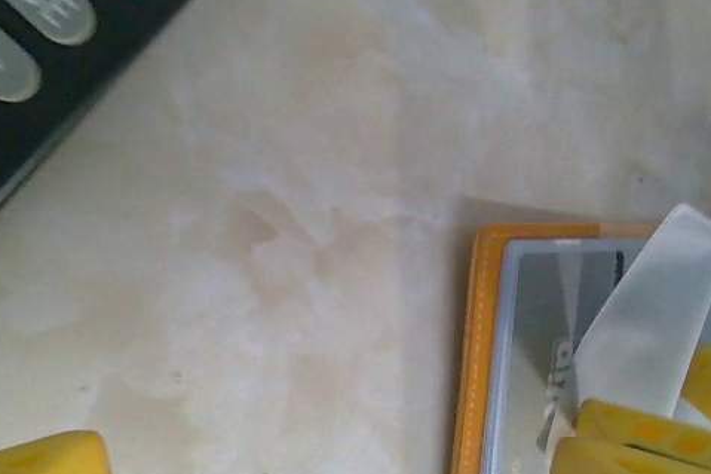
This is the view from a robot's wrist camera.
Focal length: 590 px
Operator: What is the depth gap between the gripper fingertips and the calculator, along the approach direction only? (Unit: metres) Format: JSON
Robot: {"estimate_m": 0.036}
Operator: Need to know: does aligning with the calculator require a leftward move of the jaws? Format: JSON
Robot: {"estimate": true}
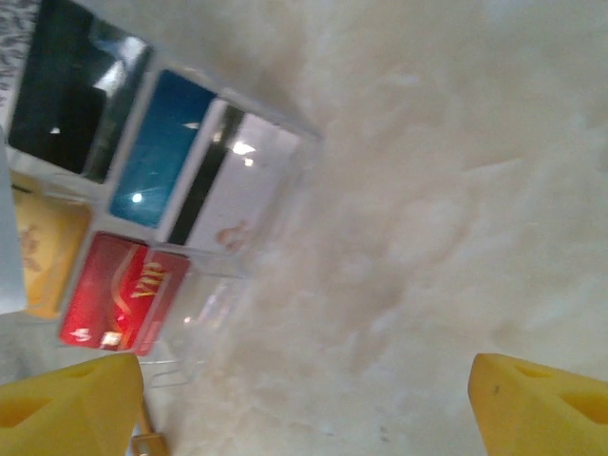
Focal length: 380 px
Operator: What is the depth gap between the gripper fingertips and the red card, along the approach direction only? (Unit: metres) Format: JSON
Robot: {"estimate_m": 0.124}
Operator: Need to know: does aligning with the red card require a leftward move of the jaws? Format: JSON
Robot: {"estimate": true}
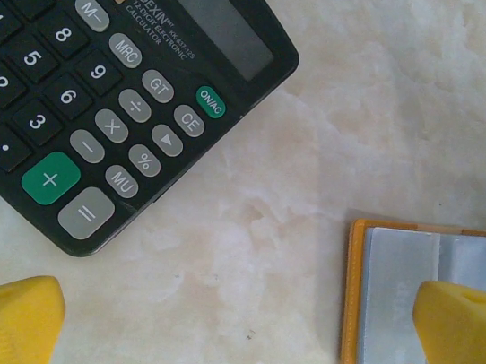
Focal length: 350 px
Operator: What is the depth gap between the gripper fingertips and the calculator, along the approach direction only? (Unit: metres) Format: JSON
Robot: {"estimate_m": 0.093}
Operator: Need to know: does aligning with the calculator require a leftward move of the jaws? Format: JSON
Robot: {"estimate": true}
